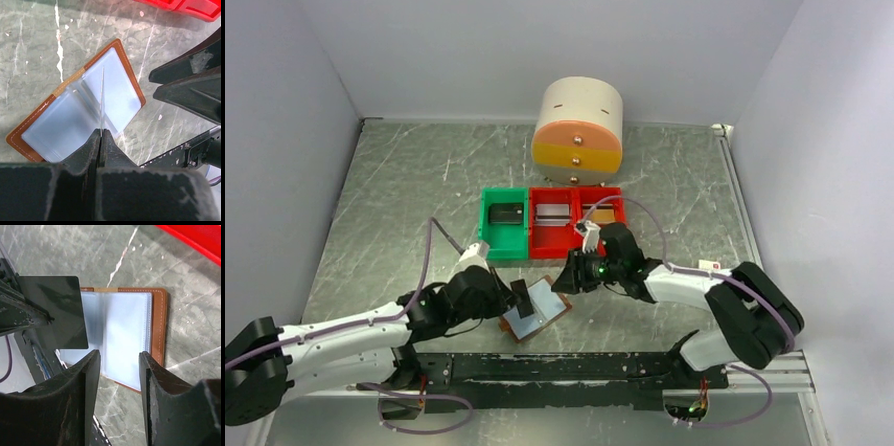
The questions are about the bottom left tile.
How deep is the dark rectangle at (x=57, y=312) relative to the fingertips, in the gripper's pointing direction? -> 2.0 inches
